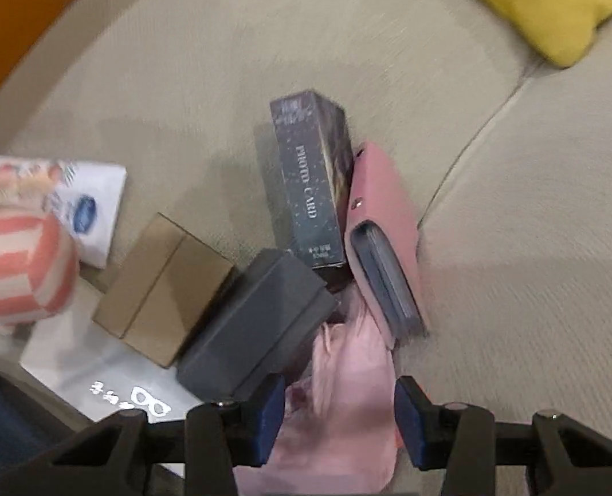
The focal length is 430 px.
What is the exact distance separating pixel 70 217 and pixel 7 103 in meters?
0.104

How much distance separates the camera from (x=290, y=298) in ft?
0.578

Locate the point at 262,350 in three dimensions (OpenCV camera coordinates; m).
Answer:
(-0.019, 0.042, 0.174)

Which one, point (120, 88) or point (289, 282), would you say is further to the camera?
point (120, 88)

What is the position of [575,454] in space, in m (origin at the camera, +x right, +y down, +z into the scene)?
(0.053, 0.040, 0.065)

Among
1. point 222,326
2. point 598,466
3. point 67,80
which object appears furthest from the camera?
point 67,80

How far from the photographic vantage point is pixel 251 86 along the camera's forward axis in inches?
9.62

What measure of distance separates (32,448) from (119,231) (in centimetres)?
13.0

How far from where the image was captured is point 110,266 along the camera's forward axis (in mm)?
221

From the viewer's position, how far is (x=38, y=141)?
0.721 feet

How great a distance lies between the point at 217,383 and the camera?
6.76 inches

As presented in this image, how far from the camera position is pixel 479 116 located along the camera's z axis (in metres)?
0.269

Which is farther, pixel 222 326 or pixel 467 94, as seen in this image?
pixel 467 94

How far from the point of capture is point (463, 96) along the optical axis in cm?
26.8

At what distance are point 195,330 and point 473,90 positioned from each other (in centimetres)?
23.8

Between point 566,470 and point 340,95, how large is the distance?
23.9 centimetres

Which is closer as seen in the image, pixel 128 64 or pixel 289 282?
pixel 289 282

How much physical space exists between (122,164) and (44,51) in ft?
0.366

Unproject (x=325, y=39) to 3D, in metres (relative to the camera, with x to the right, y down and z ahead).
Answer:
(0.009, -0.136, 0.256)

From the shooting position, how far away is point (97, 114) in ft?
0.747

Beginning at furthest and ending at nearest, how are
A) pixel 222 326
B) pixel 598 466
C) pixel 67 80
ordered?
pixel 67 80 → pixel 222 326 → pixel 598 466

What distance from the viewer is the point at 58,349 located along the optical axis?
8.22 inches

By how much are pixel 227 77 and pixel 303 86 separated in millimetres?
47
